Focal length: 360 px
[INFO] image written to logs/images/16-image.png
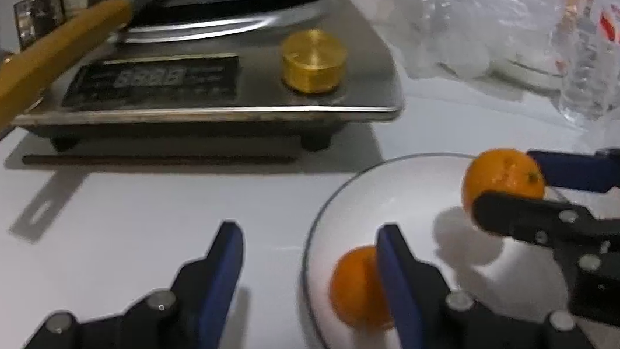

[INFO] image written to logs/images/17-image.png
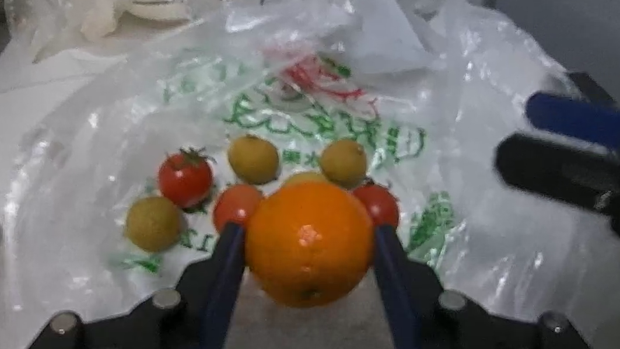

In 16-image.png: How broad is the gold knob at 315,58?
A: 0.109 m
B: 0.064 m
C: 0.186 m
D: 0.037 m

D

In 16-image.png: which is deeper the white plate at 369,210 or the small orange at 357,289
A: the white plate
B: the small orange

A

